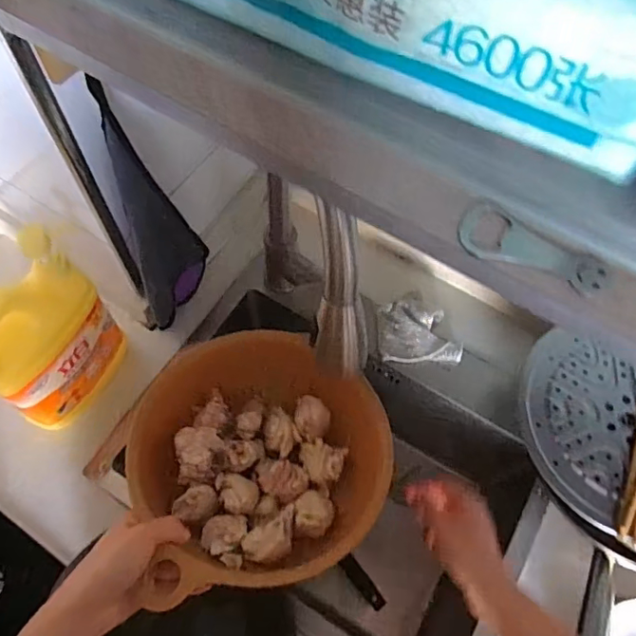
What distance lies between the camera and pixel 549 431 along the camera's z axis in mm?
582

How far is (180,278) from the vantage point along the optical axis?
70.4 centimetres

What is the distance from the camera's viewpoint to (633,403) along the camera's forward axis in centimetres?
59.2

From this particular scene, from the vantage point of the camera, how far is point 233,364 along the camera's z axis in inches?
22.23

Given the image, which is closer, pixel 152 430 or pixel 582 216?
pixel 582 216

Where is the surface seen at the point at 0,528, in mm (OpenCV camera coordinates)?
(-377, 249, 629)

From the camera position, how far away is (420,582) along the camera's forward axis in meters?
0.865

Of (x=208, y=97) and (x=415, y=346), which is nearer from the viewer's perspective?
(x=208, y=97)

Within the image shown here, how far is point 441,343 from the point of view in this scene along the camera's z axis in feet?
2.424

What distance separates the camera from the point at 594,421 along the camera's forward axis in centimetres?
58.7

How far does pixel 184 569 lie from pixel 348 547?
0.136m

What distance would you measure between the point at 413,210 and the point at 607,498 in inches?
17.58

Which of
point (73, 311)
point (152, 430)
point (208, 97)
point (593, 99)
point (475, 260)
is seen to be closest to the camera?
point (593, 99)

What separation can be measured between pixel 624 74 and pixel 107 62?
0.285 meters

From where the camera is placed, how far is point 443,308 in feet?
2.501

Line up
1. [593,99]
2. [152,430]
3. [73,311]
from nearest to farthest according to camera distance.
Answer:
[593,99] → [152,430] → [73,311]

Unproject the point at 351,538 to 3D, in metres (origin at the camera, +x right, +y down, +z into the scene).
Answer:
(0.029, 0.189, 0.455)

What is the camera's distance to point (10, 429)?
0.675m

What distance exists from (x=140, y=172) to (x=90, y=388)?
28.5 cm

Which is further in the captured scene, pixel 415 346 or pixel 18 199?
pixel 18 199

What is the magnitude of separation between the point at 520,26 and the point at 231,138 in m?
0.161

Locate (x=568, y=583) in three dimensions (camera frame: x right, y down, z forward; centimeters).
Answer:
(27.9, 29.6, 59.1)

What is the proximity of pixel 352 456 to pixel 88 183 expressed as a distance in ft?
1.254
